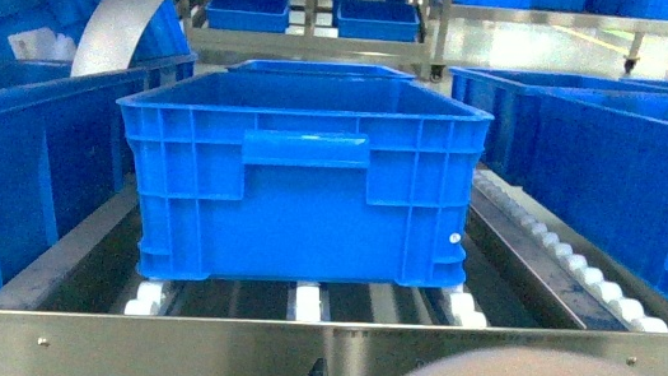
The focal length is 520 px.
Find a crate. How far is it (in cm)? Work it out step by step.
Pixel: (288, 177)
Opposite edges: (137, 174), (469, 182)
Size in the image = √((469 − 137)² + (182 − 174)²) = 332 px
True size ≈ 28.4 cm
Distance from the camera = focal length × true size ÷ size in the image = 520 × 28.4 ÷ 332 = 44.5 cm
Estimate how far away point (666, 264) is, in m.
0.498
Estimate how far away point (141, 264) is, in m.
0.464
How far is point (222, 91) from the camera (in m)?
0.808
